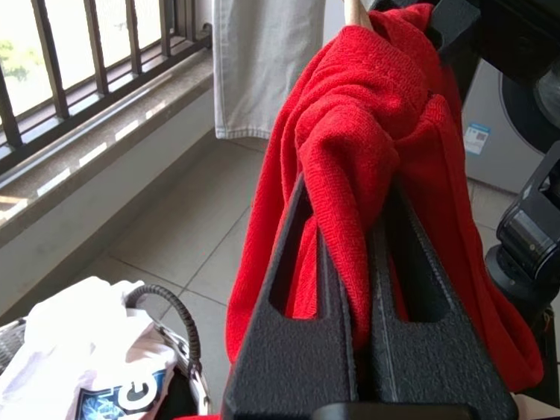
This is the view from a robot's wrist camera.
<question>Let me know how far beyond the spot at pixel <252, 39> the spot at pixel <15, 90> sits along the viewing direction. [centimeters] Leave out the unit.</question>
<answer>13.8</answer>
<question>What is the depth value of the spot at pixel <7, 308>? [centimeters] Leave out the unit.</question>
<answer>98.4</answer>
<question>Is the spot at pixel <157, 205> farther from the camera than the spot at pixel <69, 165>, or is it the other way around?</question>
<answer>spot at pixel <157, 205></answer>
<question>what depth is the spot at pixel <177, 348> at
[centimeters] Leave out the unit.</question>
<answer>65.8</answer>
